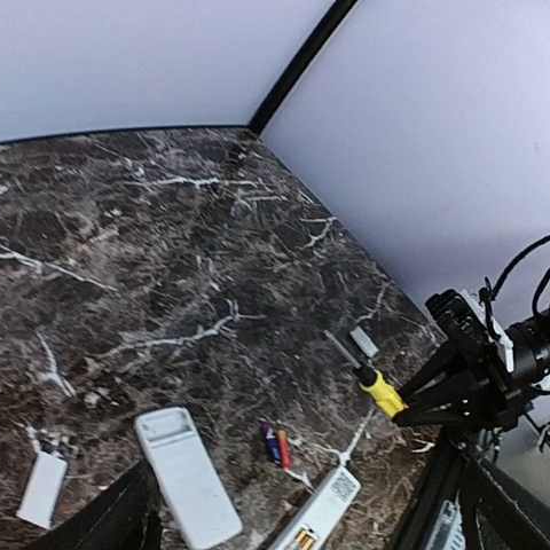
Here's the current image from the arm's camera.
Question: Where does the white remote control near <198, 501> sit relative to the end effector, in its frame, along all three axes? Reply in plain English.
Answer: 9.2cm to the left, 20.9cm down and 12.6cm forward in the gripper frame.

Question: In a straight line, how far is the purple-blue battery from the fingertips? Reply in plain English.
Answer: About 31.9cm.

Question: Determine how far the end effector tips are from the yellow-handled screwdriver. Reply in plain English.
Answer: Roughly 20.3cm.

